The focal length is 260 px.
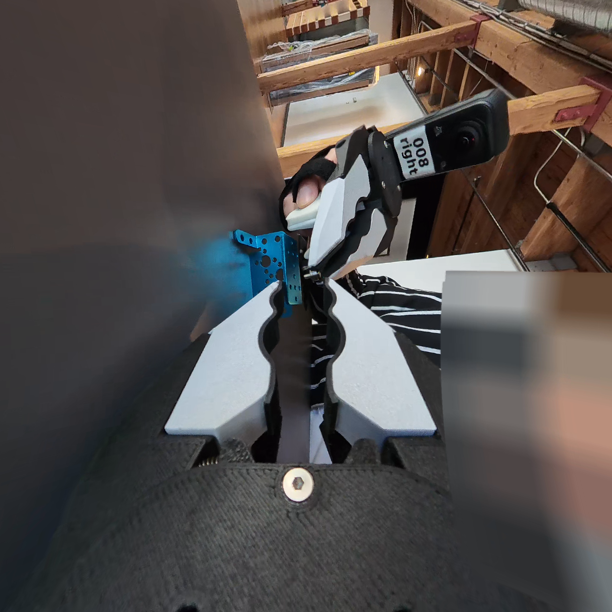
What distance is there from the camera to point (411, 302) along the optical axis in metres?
0.40

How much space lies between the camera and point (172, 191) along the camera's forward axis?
0.10 meters

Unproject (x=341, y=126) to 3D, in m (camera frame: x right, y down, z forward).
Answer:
(0.692, -3.491, 4.999)

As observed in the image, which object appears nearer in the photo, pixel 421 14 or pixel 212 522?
pixel 212 522

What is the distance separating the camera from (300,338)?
1.118 ft

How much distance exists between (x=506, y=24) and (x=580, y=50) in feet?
4.50

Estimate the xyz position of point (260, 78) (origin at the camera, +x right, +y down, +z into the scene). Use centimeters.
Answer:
(-60.4, -304.1, 343.8)

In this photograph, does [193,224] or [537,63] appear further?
[537,63]

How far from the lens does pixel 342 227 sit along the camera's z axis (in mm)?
163

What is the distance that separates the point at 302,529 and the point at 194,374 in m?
0.05

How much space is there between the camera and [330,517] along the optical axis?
0.05 meters

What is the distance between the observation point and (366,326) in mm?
98

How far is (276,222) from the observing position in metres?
0.27

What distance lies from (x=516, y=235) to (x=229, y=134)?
446.6 centimetres

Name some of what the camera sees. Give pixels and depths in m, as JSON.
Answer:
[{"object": "screw", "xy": [313, 275], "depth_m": 0.159}]

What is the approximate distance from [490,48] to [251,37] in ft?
9.81

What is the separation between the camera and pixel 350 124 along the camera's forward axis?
470.8 centimetres

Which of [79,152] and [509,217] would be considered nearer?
[79,152]
